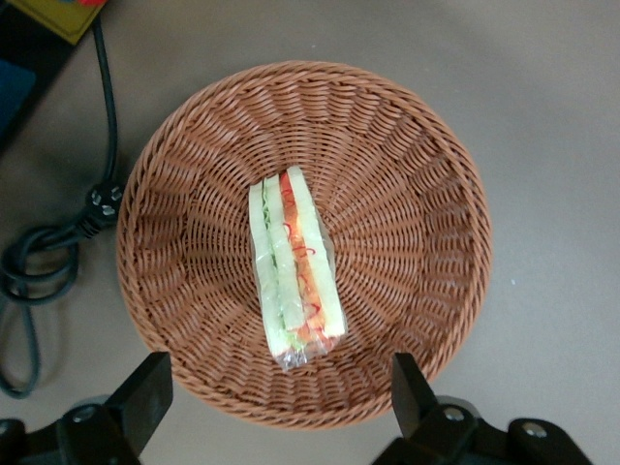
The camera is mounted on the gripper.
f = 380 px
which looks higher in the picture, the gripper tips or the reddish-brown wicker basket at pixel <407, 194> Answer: The reddish-brown wicker basket at pixel <407, 194>
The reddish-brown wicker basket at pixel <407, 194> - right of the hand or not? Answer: Yes
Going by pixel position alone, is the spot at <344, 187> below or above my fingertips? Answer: Above
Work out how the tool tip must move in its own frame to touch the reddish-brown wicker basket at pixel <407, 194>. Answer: Right by 96 mm, up by 62 mm, forward by 178 mm
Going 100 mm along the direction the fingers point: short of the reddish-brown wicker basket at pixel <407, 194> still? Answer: Yes
